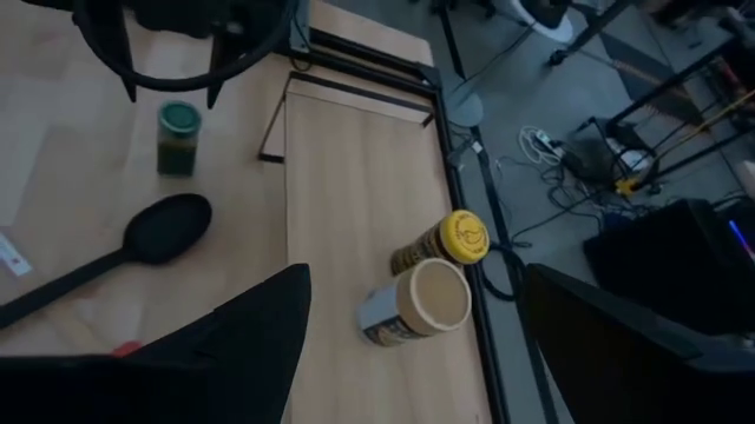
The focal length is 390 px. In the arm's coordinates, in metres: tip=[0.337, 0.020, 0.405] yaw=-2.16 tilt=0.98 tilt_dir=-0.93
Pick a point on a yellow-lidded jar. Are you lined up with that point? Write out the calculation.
Yellow-lidded jar: at (454, 242)
Where the gripper would land if it went straight down: (227, 399)
Offset right in the picture ≈ 0.139 m
Offset up in the picture ≈ 0.114 m
Picture right, in the arm's axes = (cos(yaw), sin(yaw)) = (cos(-2.16), sin(-2.16)) = (-0.556, -0.831)
Picture up, in the arm's axes = (-sin(yaw), cos(yaw)) = (0.831, -0.556)
Move = offset right · picture right + offset up · picture up = 0.139 · (-0.556, -0.831) + 0.114 · (0.831, -0.556) = (0.017, -0.179) m
Target = tip + move = (0.337, 0.020) + (0.017, -0.179) = (0.354, -0.159) m
Length of the move = √(0.017² + (-0.179)²) = 0.180 m
Lined up (within 0.02 m)? 0.180 ≥ 0.02, so no
